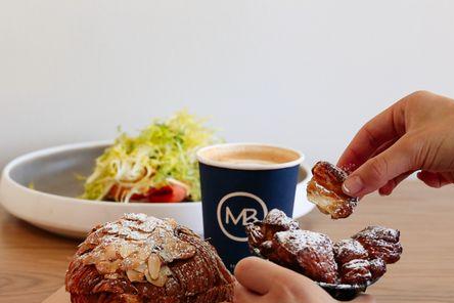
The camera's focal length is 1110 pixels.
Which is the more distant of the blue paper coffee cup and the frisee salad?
The frisee salad.
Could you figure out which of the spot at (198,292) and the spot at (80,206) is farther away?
The spot at (80,206).
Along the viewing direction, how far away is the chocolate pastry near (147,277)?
0.785 m.
